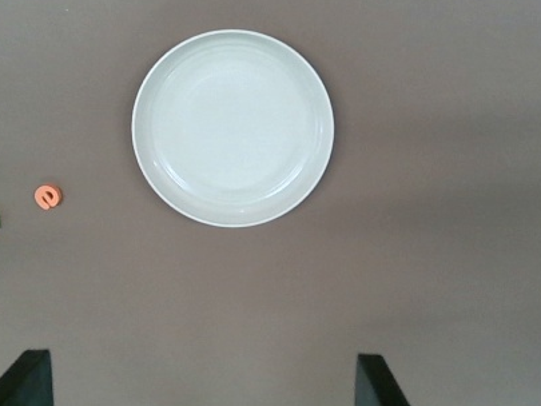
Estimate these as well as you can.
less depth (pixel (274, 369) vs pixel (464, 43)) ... pixel (464, 43)
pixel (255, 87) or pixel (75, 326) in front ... pixel (255, 87)
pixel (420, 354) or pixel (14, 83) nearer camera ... pixel (14, 83)
